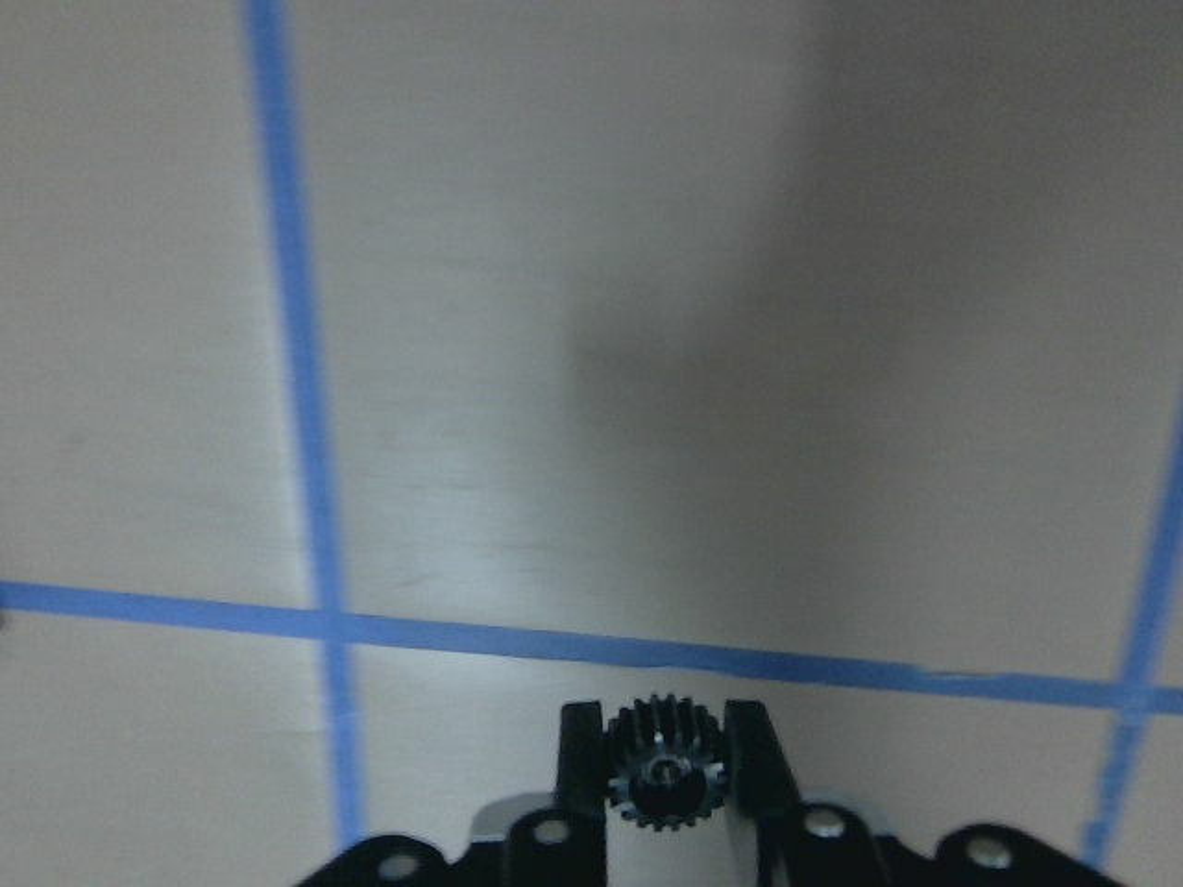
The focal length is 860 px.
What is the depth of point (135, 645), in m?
0.259
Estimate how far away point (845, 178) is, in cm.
21.3
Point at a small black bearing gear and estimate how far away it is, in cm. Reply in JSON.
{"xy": [668, 780], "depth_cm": 13.6}
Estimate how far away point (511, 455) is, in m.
0.238
